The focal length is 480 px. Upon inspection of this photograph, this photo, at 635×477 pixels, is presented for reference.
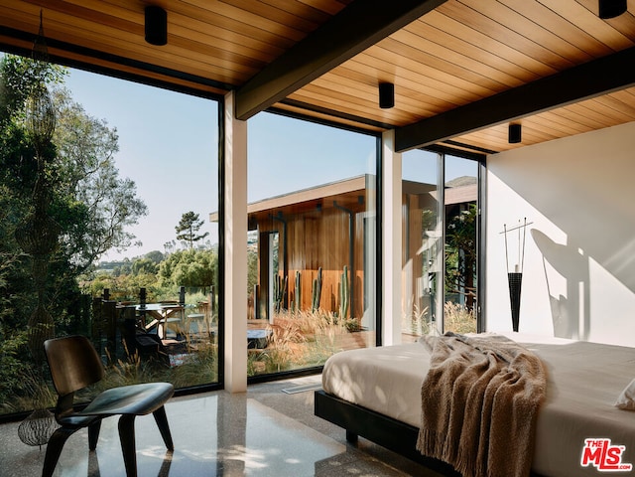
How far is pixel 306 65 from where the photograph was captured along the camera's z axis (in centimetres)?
328

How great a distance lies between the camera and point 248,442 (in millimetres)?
2998

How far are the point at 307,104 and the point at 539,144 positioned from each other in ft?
10.0

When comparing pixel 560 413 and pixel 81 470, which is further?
pixel 81 470

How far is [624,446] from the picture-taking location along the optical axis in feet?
5.88

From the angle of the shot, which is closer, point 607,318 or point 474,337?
point 474,337

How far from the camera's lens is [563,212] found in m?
5.61

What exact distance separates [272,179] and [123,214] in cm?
147

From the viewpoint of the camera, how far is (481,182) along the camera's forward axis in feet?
21.1

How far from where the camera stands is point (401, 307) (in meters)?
5.50

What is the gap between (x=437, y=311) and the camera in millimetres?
5930

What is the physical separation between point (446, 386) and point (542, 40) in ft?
8.12

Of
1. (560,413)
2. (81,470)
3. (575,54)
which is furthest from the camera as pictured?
(575,54)

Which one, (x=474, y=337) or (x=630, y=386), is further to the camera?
(x=474, y=337)

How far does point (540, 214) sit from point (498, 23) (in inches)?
131

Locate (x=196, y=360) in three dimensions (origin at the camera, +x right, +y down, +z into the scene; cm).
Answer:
(-106, 107, 420)

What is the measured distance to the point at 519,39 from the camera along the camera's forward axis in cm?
330

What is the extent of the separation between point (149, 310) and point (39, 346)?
123 centimetres

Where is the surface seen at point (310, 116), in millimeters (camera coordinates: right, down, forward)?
(-77, -1260, 4961)

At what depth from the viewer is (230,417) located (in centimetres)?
347

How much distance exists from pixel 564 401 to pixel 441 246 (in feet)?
13.0

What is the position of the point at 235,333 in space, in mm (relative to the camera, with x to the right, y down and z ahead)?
(-721, 835, 4215)

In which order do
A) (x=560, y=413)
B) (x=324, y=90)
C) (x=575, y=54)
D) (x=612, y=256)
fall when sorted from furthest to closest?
(x=612, y=256), (x=324, y=90), (x=575, y=54), (x=560, y=413)
